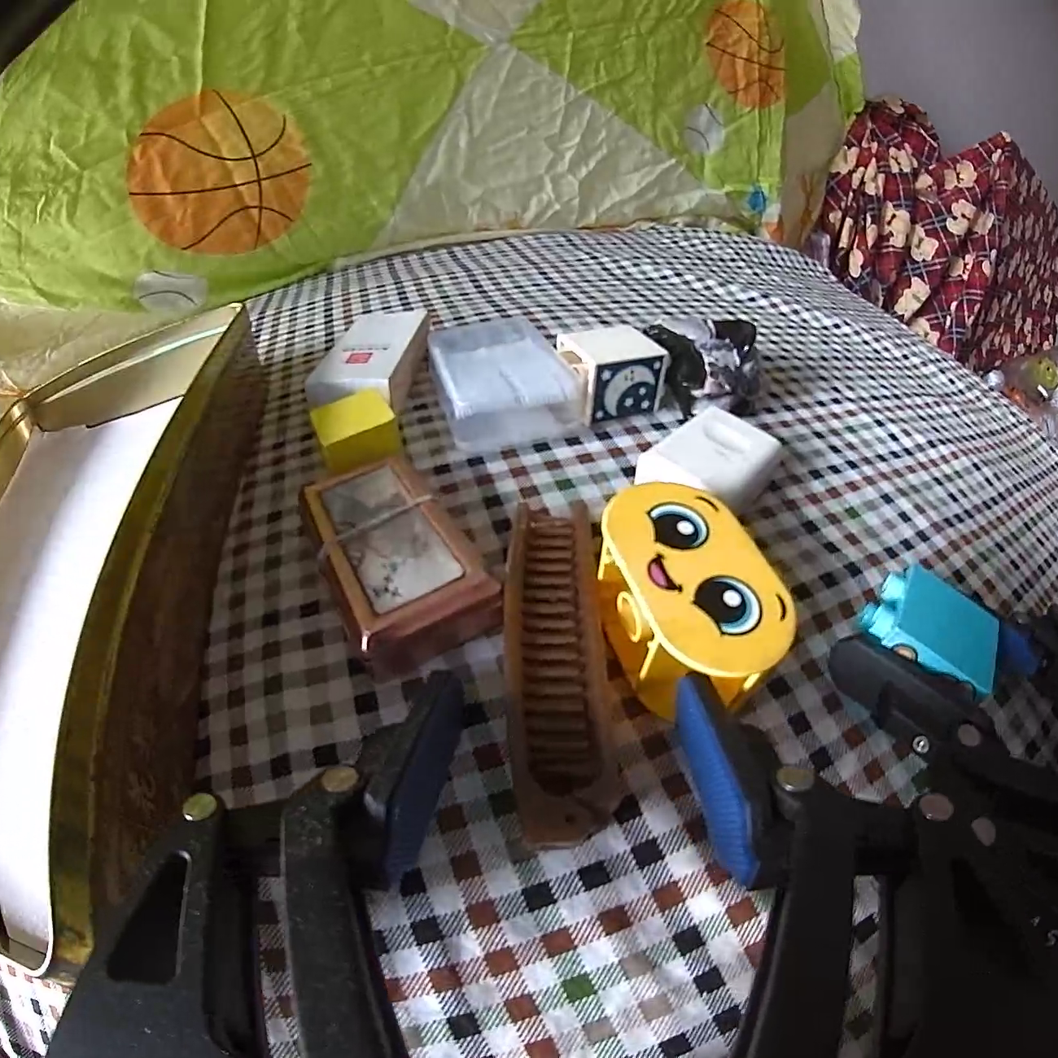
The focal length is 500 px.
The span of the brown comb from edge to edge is 2.4 centimeters.
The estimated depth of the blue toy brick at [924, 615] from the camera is 11.2 centimeters.
